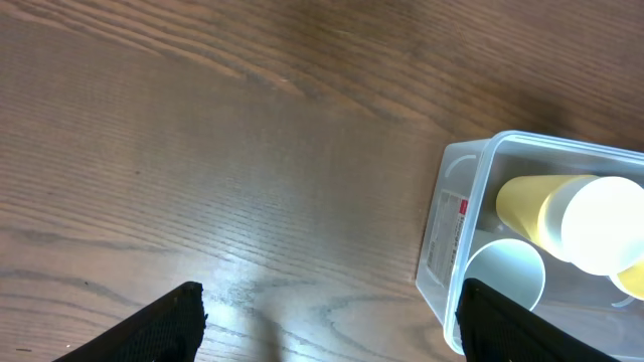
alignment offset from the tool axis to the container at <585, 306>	31.1 centimeters to the right / 23.1 centimeters down
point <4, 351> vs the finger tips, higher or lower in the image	lower
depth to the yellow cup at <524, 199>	29.6 centimeters
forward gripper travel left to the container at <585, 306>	21.1 centimeters
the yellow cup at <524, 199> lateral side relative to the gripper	right
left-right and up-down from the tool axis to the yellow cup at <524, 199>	18.3 centimeters to the right / 7.3 centimeters down
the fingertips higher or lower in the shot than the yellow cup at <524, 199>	lower
